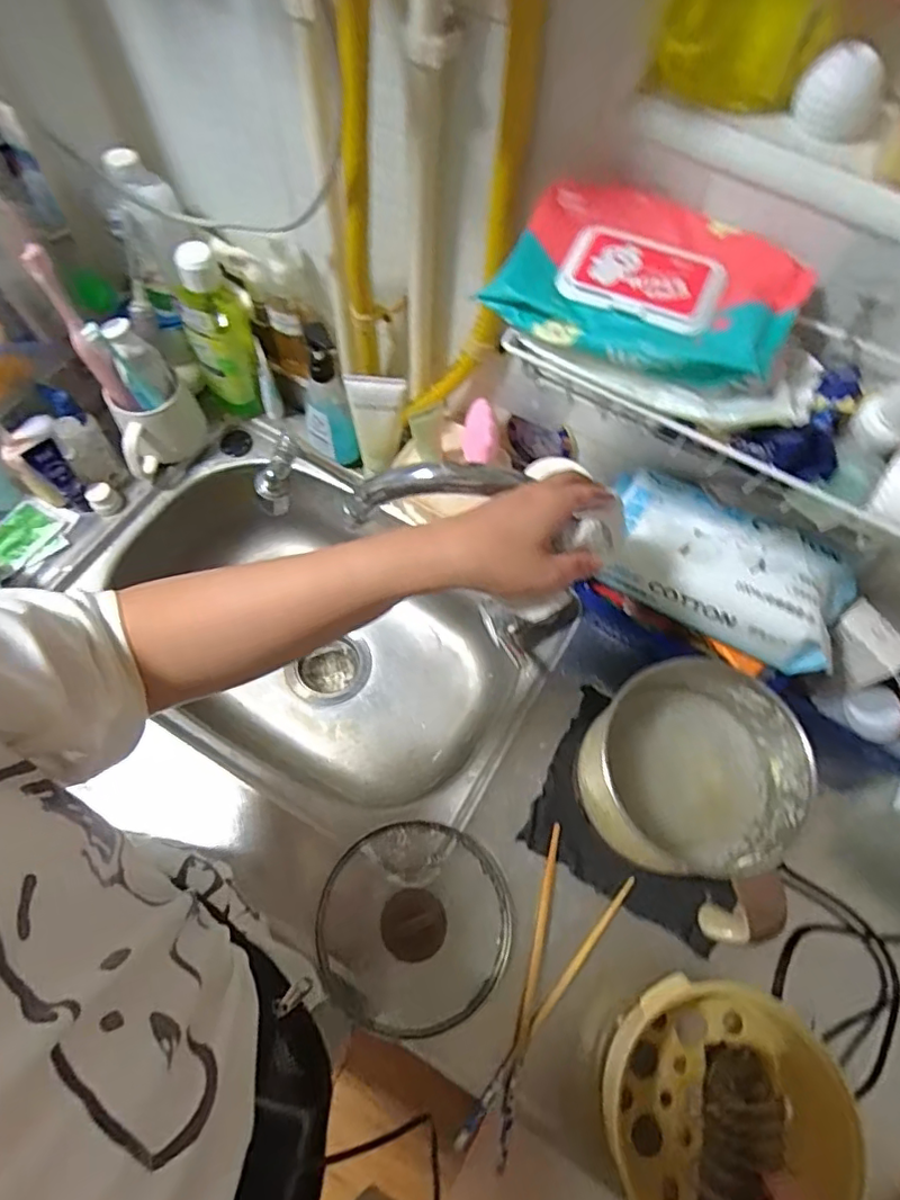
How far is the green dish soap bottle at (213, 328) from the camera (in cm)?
69.5
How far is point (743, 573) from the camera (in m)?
0.517
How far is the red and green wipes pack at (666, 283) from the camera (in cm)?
39.5
